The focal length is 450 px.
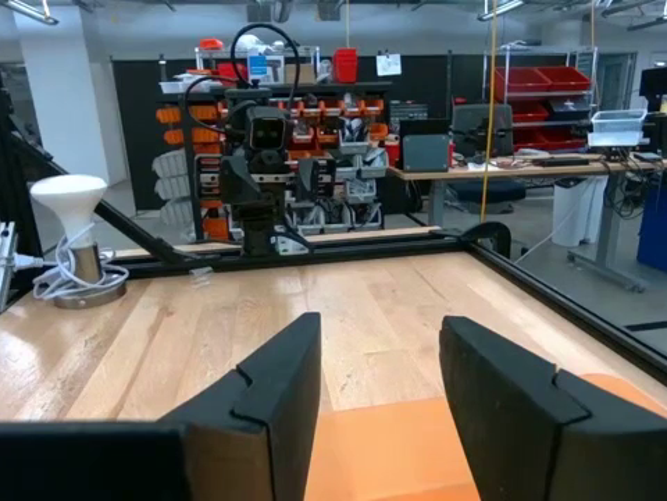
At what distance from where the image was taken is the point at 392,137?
2.469 m

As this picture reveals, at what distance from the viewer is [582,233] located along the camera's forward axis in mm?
3431

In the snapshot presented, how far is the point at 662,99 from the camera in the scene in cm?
456.9

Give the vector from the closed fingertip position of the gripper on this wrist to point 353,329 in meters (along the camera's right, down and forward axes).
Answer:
(0.013, 0.074, 0.424)

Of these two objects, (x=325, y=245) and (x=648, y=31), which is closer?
(x=325, y=245)

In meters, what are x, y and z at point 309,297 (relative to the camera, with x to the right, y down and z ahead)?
(-0.034, 0.065, 0.630)

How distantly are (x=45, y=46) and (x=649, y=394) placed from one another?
551.2cm

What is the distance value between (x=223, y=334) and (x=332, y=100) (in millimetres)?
1939

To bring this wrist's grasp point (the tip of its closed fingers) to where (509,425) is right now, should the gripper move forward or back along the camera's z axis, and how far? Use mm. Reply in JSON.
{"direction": "back", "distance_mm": 38}

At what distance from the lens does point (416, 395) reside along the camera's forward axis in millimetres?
404

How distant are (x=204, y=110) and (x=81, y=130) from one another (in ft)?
9.604

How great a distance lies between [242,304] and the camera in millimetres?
611

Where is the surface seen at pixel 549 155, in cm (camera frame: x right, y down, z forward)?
(128.6, -56.6, 265.9)

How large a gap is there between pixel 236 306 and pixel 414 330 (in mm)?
238

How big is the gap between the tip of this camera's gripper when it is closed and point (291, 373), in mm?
41

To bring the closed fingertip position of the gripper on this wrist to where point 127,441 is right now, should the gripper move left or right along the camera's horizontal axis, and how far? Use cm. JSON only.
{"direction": "left", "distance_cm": 2.7}

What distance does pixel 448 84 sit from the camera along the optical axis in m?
5.008

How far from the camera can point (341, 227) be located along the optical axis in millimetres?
2379

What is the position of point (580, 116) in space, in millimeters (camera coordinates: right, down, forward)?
(2673, -1453, 4831)

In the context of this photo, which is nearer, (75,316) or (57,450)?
(57,450)

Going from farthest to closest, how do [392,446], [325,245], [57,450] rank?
[325,245], [392,446], [57,450]

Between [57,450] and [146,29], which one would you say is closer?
[57,450]

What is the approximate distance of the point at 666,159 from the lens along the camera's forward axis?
254.1cm

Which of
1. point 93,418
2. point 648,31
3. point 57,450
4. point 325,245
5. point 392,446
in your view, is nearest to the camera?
point 57,450

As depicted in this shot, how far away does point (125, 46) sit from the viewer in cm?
453.4

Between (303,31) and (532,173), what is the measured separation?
342.3cm

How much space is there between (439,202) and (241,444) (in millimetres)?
2701
